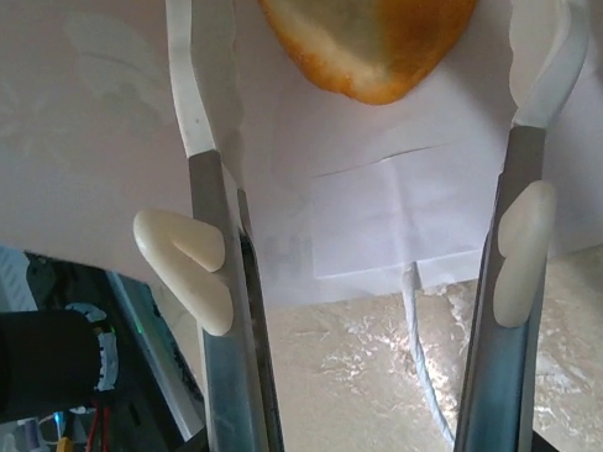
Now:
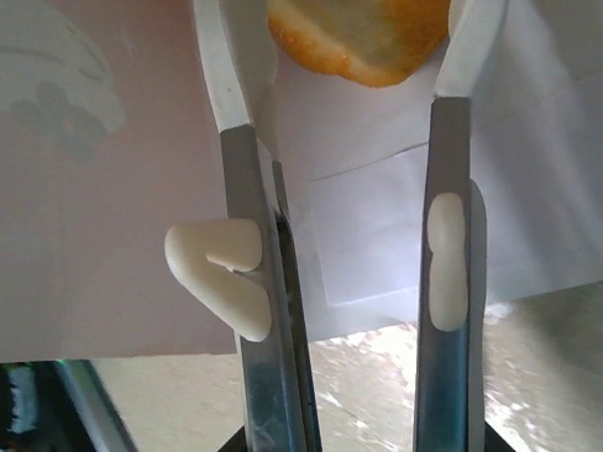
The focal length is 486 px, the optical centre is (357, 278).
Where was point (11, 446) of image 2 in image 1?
[94, 405]
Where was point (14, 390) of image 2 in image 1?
[101, 352]
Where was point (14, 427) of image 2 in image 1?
[99, 385]
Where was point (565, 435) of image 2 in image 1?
[592, 352]
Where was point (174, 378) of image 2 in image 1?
hidden
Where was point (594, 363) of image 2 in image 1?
out of view
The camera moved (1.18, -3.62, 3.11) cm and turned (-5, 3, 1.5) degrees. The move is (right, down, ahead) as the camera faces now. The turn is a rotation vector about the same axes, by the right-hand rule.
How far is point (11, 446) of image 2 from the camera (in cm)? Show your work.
Match in image 1: (94, 405)
Lens distortion: small
With the camera's turn undone = (94, 405) rotated by (5, -3, -1.5) degrees = (69, 371)
Disparity in y = 371 - 446 = -75 px
Pixels from centre = 371 - 278 = 93 px
Depth = (focal length * move down - pixels from centre * move ahead) / disparity = (486 * (-3.62) - 93 * 3.11) / (-75) = (-1759.32 - 289.23) / (-75) = -2048.55 / (-75) = 27.3 cm
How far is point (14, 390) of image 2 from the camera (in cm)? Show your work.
Match in image 1: (101, 352)
Lens distortion: small
With the camera's turn undone = (101, 352) rotated by (5, -3, -1.5) degrees = (72, 318)
Disparity in y = 318 - 390 = -72 px
Pixels from centre = 318 - 278 = 40 px
Depth = (focal length * move down - pixels from centre * move ahead) / disparity = (486 * (-3.62) - 40 * 3.11) / (-72) = (-1759.32 - 124.4) / (-72) = -1883.72 / (-72) = 26.2 cm
